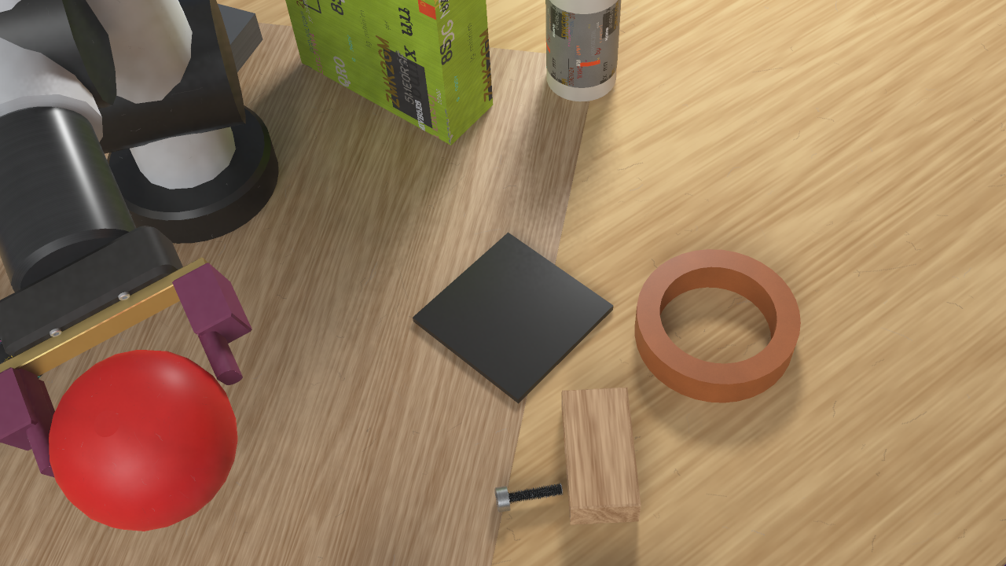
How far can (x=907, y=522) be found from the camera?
0.638m

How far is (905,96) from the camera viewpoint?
84.0cm

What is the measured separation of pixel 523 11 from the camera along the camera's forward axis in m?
0.916

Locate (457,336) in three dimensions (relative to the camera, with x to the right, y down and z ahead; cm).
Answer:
(-3.0, 3.6, 72.0)

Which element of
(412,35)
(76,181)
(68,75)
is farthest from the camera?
(412,35)

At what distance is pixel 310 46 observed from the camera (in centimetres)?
86.0

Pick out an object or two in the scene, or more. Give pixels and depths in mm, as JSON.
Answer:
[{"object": "block", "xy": [600, 457], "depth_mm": 643}, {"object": "bolt", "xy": [523, 494], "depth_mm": 647}]

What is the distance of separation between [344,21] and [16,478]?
0.392 m

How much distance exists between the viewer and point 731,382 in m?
0.671

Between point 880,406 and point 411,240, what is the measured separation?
1.115 feet

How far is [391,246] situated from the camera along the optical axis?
774 mm

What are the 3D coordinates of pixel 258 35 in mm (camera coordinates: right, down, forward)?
(-206, -208, 899)

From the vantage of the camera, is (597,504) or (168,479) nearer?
(168,479)

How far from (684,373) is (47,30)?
1.351ft

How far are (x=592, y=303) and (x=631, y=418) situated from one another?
3.48 inches

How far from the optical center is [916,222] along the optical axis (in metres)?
0.767

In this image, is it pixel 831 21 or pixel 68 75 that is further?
pixel 831 21

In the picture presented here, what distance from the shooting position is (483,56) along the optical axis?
802 millimetres
